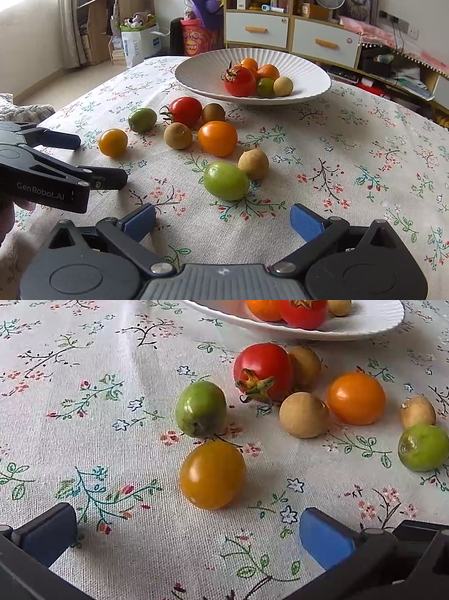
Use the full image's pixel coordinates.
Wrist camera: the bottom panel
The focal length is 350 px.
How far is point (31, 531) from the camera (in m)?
0.102
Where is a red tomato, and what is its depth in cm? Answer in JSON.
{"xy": [263, 372], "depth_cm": 19.6}
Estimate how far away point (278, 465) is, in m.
0.176
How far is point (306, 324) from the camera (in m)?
0.232
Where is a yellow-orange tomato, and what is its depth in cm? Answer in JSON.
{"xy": [210, 475], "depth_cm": 14.5}
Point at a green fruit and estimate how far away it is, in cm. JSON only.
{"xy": [202, 409], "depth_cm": 17.7}
